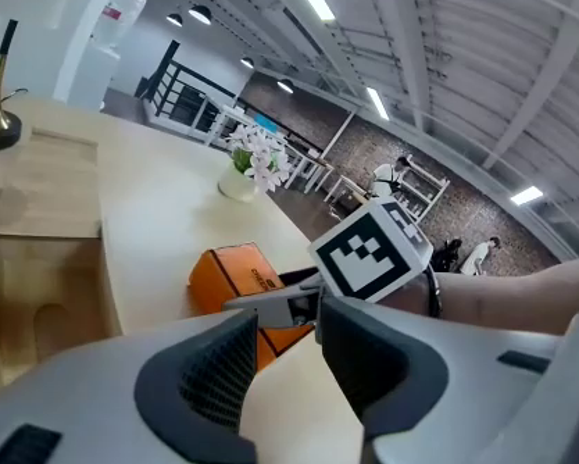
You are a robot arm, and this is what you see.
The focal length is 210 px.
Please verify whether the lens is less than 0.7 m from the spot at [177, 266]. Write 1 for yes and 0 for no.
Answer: 1
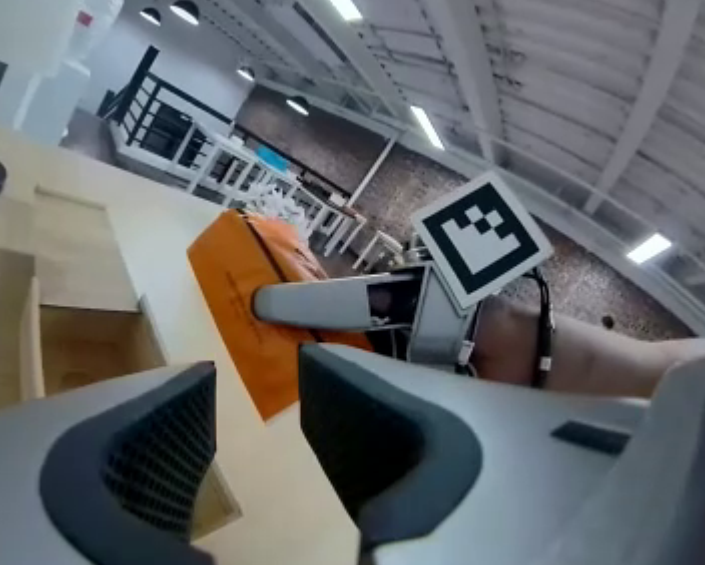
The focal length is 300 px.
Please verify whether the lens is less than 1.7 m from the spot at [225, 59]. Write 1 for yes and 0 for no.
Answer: 0
